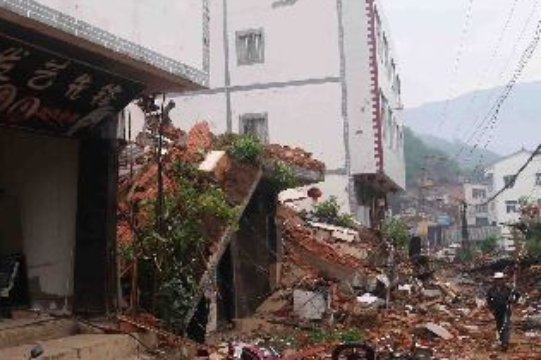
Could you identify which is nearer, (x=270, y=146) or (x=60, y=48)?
(x=60, y=48)

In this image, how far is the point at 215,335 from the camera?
13286 millimetres

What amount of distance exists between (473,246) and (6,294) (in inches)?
1815

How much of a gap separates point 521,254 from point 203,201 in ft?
95.4

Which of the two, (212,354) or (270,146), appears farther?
(270,146)

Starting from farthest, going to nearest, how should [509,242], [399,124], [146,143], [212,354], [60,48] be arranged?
[509,242], [399,124], [146,143], [212,354], [60,48]

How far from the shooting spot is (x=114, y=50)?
28.2 ft

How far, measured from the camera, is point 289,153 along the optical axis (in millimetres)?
17452

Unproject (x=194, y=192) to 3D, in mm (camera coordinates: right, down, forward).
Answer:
(-1349, 228, 11910)

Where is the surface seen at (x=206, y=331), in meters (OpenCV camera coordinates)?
(-1.18, 2.82, 12.46)

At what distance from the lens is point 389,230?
30.7 meters

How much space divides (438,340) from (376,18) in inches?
710

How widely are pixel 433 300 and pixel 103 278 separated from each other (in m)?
13.7

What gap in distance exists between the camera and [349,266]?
1944 cm

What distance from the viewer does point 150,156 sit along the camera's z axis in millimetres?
14154

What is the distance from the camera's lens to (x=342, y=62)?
91.3ft

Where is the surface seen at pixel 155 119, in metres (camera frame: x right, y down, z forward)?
(-2.02, -1.07, 11.71)

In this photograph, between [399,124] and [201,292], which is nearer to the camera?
[201,292]

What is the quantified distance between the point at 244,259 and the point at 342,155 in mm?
12693

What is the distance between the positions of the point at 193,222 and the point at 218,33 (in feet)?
63.0

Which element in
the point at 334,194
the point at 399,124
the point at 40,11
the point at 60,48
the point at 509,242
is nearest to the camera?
the point at 40,11

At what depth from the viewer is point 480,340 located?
1515 cm

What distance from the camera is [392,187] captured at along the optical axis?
35.3 metres
